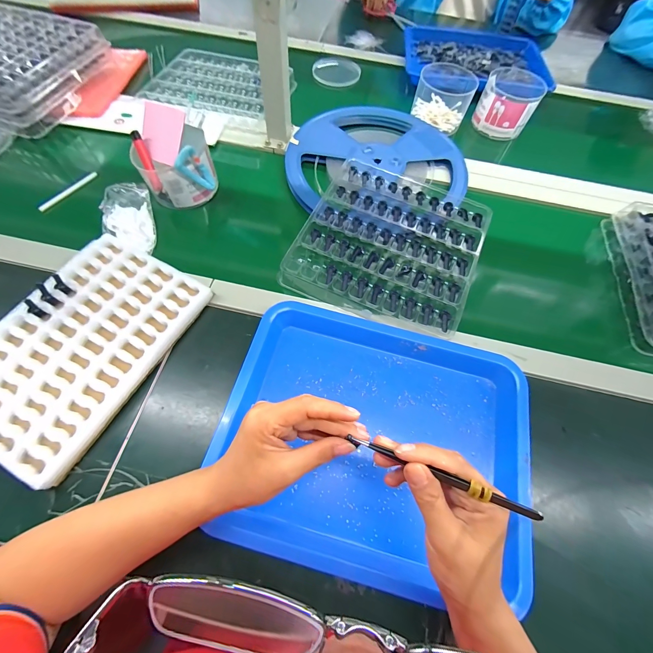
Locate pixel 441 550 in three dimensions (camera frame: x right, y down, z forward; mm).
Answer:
(79, 154, 212)

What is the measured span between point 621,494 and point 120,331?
62.0cm

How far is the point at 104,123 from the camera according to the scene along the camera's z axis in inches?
22.97

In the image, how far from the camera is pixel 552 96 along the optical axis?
1.031 metres

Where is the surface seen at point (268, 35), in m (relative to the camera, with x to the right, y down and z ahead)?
(-0.084, -0.420, 0.446)

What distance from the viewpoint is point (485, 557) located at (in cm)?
21.3

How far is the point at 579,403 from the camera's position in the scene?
14.75 inches

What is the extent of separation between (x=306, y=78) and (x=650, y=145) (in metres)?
1.196

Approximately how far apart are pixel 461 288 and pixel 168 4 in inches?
42.08

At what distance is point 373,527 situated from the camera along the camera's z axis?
322 millimetres

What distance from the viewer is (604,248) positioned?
53.4cm

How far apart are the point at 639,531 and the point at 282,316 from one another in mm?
462

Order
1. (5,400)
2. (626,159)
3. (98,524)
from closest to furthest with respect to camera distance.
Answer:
1. (98,524)
2. (5,400)
3. (626,159)

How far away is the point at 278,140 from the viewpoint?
0.576m

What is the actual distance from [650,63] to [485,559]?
1.233 meters

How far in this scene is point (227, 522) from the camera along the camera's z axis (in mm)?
298

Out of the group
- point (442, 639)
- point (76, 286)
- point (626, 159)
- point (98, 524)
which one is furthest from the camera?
point (626, 159)

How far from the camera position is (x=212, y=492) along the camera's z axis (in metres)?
0.248

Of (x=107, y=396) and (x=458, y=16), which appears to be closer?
(x=107, y=396)

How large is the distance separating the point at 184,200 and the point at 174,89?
1.034ft

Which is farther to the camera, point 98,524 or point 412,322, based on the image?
point 412,322

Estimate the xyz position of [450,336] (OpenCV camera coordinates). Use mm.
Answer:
(161, 13, 400)

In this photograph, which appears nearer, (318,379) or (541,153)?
(318,379)
